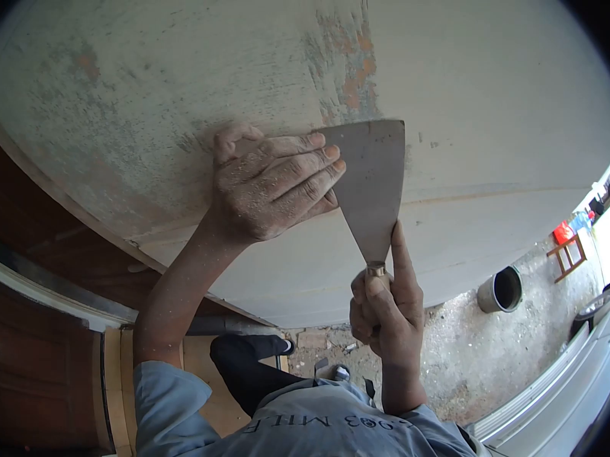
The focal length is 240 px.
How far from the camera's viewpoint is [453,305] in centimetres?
132.5

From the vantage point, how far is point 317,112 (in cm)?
15.4

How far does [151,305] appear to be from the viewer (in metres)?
0.223

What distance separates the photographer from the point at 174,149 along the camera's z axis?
159 mm

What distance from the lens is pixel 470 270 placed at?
1220mm

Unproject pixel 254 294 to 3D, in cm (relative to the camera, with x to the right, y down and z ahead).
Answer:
(-13.0, 17.3, 58.5)

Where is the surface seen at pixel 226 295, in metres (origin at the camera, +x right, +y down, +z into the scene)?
(-0.201, 0.173, 0.564)

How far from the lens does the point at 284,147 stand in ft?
0.487

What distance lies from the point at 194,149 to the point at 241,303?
54.7cm

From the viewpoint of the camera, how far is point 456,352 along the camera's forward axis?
115.6cm

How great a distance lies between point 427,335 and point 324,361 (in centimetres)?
101.5

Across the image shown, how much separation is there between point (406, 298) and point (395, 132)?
142 mm

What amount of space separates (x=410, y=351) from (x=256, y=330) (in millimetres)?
1198

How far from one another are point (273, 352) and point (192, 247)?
80.6 cm

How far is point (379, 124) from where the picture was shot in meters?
0.162

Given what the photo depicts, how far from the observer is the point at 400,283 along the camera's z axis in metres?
0.196

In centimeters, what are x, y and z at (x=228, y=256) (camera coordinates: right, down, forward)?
(-7.3, 2.7, 21.6)

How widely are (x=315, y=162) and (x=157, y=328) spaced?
260 mm
